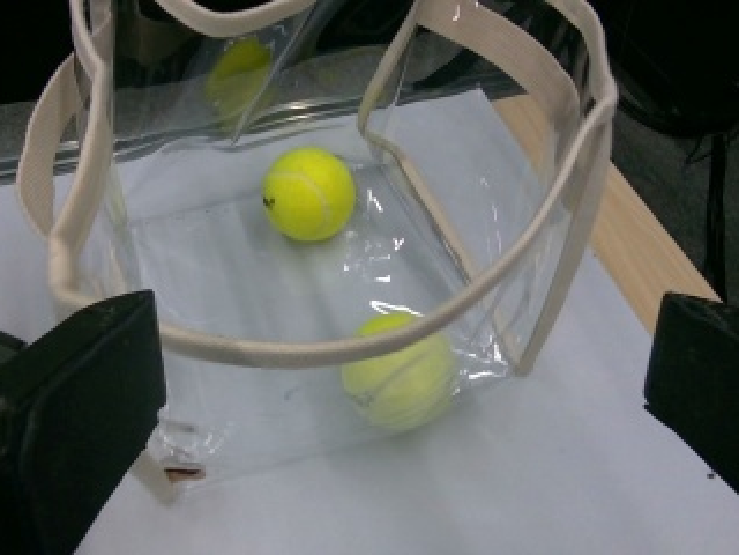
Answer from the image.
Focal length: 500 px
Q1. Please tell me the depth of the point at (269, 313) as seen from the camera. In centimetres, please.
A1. 35.4

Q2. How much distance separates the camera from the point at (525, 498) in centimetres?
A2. 30.8

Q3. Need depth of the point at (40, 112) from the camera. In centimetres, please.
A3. 19.3

